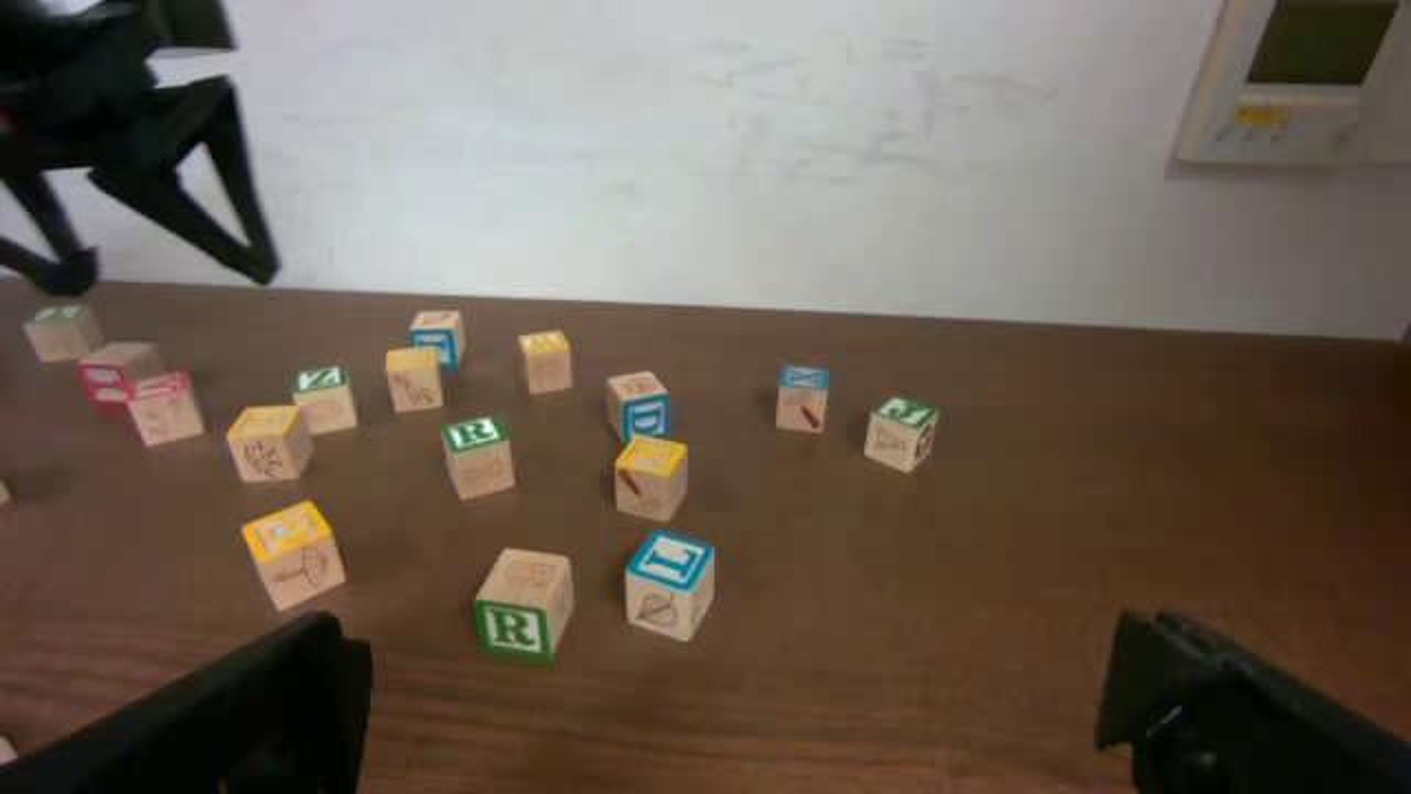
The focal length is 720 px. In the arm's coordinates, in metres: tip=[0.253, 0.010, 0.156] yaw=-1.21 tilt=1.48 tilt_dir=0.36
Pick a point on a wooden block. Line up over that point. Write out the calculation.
Wooden block: pixel (292, 543)
Where the gripper would land: below the image
Error right in the image ≈ -0.178 m
Error up in the image ≈ 0.171 m
Image right, in the arm's axes = (cos(yaw), sin(yaw)) = (cos(-1.21), sin(-1.21)) = (0.353, -0.936)
Image up, in the arm's axes = (-sin(yaw), cos(yaw)) = (0.936, 0.353)
Move = error right × image right + error up × image up = -0.178 × (0.353, -0.936) + 0.171 × (0.936, 0.353) = (0.097, 0.227) m
Target = tip + move = (0.253, 0.010) + (0.097, 0.227) = (0.350, 0.237) m
Length of the move = √(0.097² + 0.227²) = 0.247 m
Lined up to begin with (within 0.02 m)? 0.247 ≥ 0.02, so no
